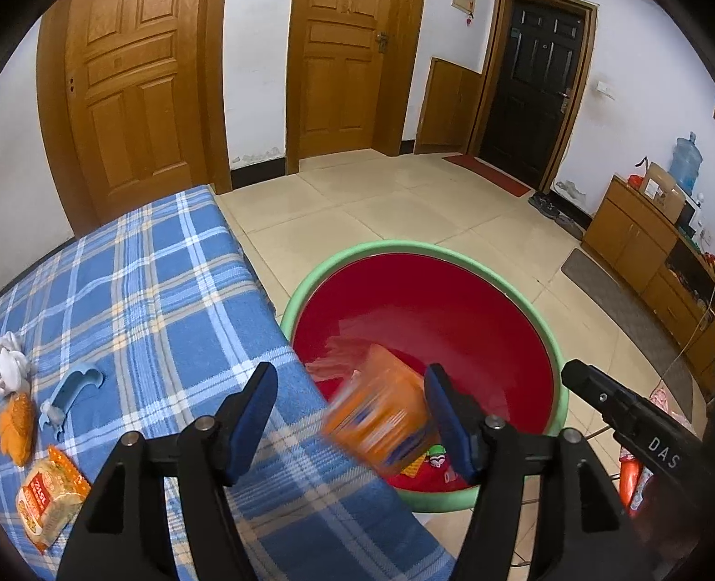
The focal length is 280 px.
(1) In terms of distance to the camera, which is greater: the beige tiled floor seen at column 380, row 199 or the bench seen at column 184, row 285?
(A) the beige tiled floor
(B) the bench
Solution: (A)
(2) Estimate depth: the red doormat seen at column 487, row 174.
(A) 126 centimeters
(B) 600 centimeters
(C) 356 centimeters
(D) 212 centimeters
Solution: (D)
(3) What's the distance from my viewpoint to the green-rimmed red plastic basin seen at column 339, row 262?
(A) 25 centimeters
(B) 38 centimeters
(C) 16 centimeters
Solution: (A)
(4) How far away does the spot at column 479, row 90 sit from the point where this was shot?
(A) 196 centimeters
(B) 286 centimeters
Solution: (A)
